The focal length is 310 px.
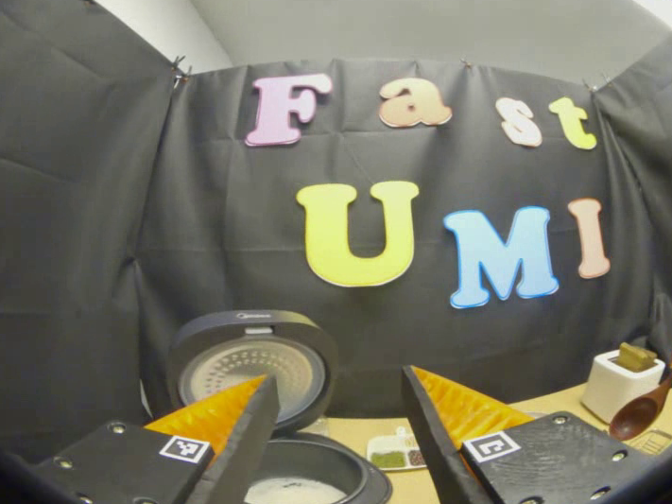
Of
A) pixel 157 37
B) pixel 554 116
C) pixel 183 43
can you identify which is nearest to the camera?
pixel 554 116

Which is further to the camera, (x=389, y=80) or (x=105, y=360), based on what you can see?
(x=389, y=80)

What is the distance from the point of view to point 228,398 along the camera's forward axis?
0.13m

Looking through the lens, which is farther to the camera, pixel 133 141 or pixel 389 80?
pixel 389 80

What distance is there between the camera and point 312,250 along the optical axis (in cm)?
83.2

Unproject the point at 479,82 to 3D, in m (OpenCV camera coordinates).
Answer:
(0.568, -0.735, 0.908)

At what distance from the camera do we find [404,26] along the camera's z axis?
1.72 m

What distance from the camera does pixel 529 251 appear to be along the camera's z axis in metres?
0.77

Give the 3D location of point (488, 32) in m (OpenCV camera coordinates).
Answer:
(1.242, -1.957, 1.572)

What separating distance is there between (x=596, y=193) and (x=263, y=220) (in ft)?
3.88

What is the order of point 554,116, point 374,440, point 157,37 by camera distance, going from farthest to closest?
point 157,37, point 554,116, point 374,440

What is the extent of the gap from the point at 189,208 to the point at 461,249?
0.84 meters

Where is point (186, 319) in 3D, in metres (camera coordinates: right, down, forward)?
(-0.456, 0.244, 0.831)

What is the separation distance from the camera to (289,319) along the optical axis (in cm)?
35.9

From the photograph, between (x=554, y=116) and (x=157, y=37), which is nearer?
(x=554, y=116)

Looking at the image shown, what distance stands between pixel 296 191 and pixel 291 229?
0.13 meters

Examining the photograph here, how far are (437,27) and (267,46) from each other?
60.60 inches

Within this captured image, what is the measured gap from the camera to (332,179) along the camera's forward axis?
0.86 metres

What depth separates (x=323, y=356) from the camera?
0.40 meters

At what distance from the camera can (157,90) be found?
0.86 meters

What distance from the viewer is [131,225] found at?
2.658ft

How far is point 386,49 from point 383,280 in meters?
2.37

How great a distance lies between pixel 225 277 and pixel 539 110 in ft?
4.38
